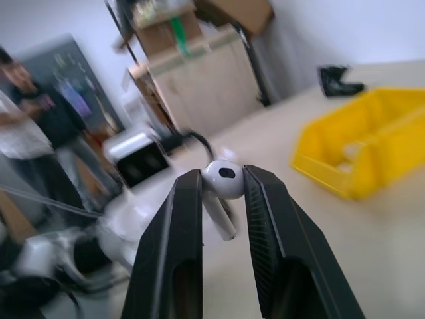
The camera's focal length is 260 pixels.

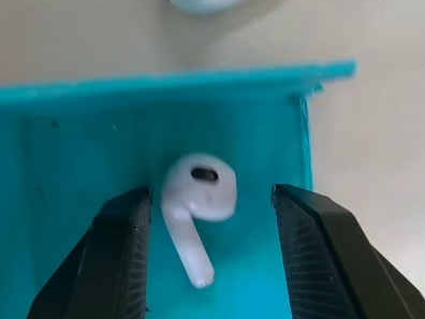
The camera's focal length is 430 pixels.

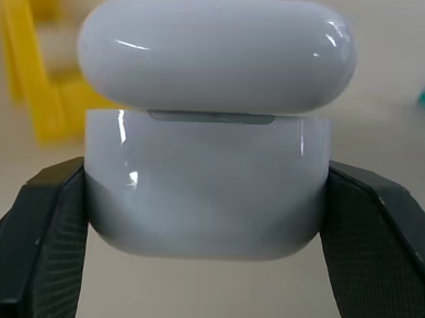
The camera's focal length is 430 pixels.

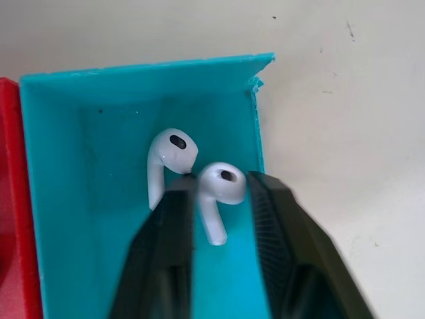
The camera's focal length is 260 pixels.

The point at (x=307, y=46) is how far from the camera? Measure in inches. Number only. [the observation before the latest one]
3.1
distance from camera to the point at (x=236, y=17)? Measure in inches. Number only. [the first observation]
39.1
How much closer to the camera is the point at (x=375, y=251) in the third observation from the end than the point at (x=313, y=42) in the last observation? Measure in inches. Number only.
2.1
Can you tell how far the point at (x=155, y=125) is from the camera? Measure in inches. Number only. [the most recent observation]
4.5
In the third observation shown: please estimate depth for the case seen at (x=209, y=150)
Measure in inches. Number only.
3.4
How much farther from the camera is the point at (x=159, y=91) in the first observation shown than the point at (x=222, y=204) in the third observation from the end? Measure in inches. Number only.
36.6
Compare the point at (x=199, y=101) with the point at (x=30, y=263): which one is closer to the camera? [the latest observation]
point at (x=30, y=263)
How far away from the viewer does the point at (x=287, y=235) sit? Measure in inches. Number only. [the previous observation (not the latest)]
3.5
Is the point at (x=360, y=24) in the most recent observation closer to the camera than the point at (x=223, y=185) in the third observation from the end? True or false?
false
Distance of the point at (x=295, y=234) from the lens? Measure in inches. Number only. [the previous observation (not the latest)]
3.5
